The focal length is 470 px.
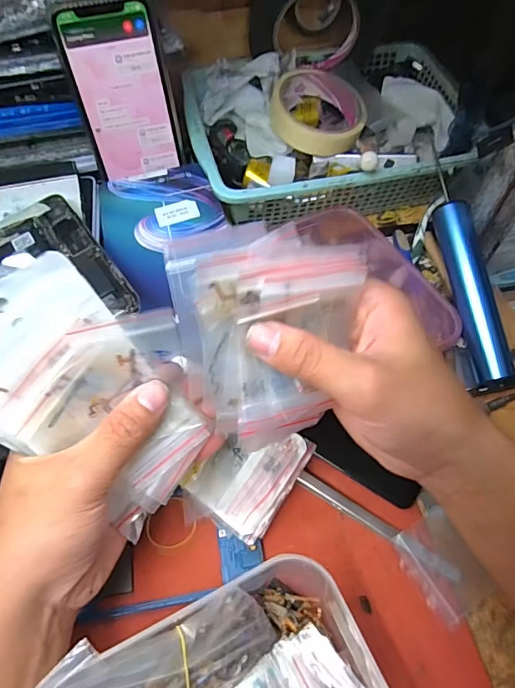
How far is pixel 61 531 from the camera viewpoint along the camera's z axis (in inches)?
8.62

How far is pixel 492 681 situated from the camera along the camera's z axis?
0.289 metres

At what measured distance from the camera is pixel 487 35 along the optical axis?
2.030ft

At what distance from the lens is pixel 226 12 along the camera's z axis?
0.436 metres

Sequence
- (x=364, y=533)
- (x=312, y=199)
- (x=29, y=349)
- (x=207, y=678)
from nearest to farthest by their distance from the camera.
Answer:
(x=29, y=349), (x=207, y=678), (x=364, y=533), (x=312, y=199)

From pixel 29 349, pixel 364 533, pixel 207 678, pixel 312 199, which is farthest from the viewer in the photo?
pixel 312 199

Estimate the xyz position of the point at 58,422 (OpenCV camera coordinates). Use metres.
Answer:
(-0.104, 0.041, 0.243)

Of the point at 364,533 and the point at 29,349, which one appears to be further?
the point at 364,533

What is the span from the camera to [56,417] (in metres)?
0.241

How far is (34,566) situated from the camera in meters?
0.218

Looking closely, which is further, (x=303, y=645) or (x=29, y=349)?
(x=303, y=645)

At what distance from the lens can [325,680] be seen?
0.258 metres

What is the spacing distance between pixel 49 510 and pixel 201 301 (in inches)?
4.80

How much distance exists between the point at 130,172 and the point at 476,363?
1.101 feet

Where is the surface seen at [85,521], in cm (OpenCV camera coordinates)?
(-8.2, 8.5, 22.4)

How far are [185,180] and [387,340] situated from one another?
259 mm

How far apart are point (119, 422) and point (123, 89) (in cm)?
27.3

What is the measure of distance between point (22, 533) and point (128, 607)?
0.392 ft

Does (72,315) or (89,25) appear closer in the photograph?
(72,315)

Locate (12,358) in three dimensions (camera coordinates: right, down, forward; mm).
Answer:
(-118, 7, 225)

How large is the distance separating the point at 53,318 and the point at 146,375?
0.057 meters

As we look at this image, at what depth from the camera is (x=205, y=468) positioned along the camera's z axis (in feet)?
1.075

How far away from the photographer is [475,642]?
297 mm
